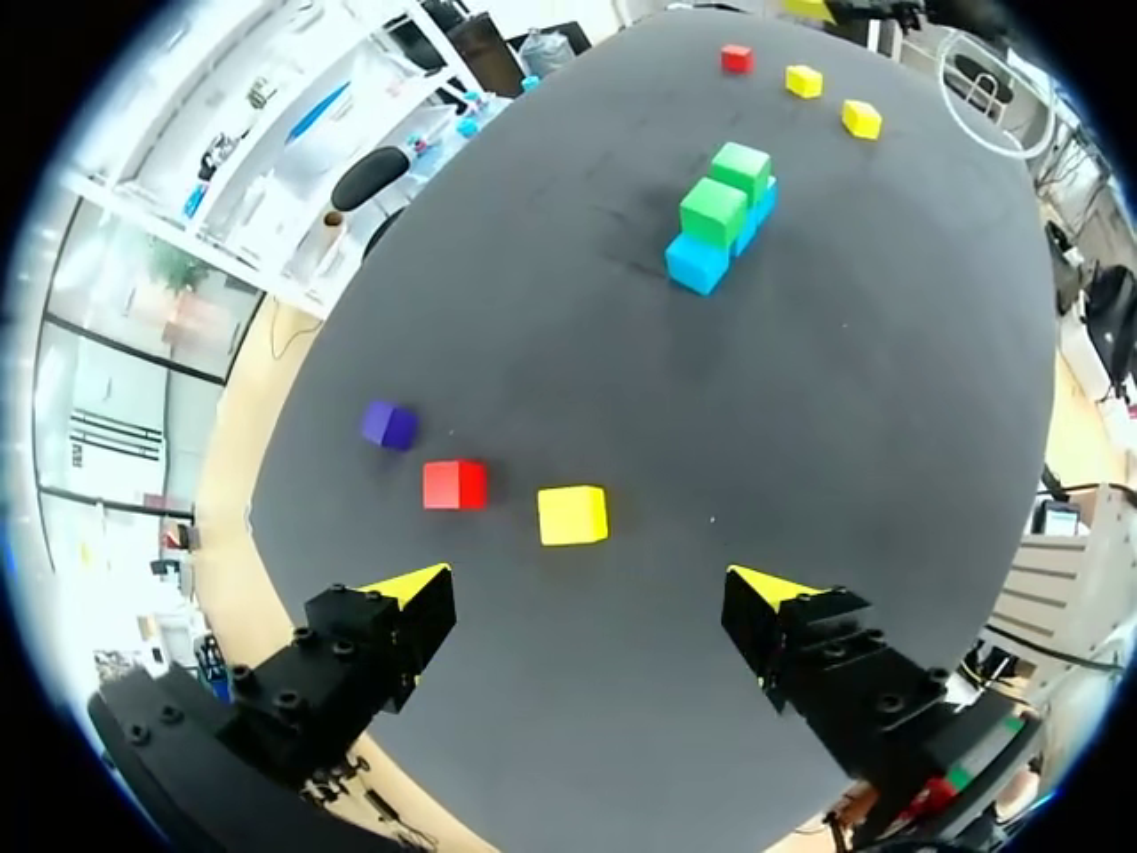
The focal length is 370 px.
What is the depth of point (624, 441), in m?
0.223
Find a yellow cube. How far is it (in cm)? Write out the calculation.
Pixel: (572, 512)
Edge pixels: (571, 486), (575, 544)
Span in the image = √((575 - 571)² + (544 - 486)²) = 58 px
Physical span ≈ 3.1 cm
Distance = focal length × physical span / span in the image = 370 × 3.1 / 58 = 19.8 cm
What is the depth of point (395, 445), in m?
0.259
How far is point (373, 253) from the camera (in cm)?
34.4
